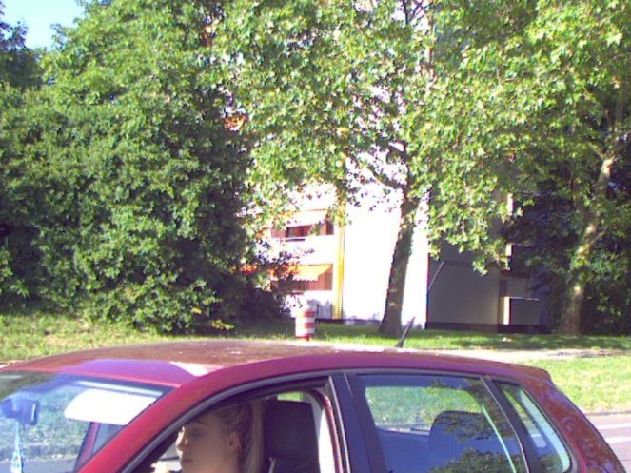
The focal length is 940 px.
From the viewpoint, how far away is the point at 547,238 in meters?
45.0

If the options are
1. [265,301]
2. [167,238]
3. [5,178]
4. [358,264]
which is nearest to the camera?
[5,178]

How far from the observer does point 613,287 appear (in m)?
39.6

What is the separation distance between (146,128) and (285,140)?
3.47 metres

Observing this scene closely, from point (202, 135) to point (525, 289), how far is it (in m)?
34.1

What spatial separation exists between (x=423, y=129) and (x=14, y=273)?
9.93 m

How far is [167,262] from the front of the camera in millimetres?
22824

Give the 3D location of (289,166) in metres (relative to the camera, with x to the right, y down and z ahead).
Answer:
(-0.64, -1.51, 21.75)

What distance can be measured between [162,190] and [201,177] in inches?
42.5

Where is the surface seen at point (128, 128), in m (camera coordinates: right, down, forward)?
(-4.51, -2.49, 22.56)

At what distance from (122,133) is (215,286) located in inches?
176

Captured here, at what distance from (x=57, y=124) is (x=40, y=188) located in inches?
73.8

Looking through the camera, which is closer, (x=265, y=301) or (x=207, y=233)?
(x=207, y=233)

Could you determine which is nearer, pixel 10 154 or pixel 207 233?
pixel 10 154

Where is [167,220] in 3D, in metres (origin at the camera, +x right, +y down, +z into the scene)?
(-3.65, -0.37, 22.97)

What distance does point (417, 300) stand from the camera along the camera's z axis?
45.9 meters

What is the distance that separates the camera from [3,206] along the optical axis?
21.4 metres

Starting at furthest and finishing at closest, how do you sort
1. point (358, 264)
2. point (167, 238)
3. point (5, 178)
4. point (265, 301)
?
point (358, 264) > point (265, 301) > point (167, 238) > point (5, 178)

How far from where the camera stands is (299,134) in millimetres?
23365

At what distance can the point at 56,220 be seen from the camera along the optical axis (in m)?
22.1

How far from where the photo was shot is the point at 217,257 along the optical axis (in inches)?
929

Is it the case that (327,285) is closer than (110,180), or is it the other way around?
(110,180)

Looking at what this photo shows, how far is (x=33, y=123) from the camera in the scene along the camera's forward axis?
74.2ft
